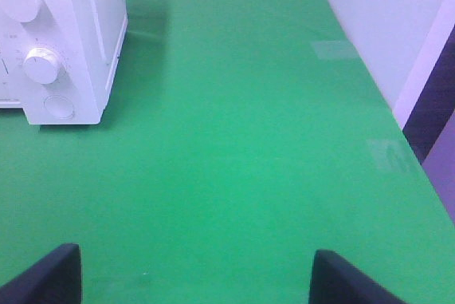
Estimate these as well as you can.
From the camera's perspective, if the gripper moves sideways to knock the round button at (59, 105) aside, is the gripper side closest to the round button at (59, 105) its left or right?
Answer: left
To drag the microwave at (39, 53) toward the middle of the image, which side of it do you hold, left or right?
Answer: right
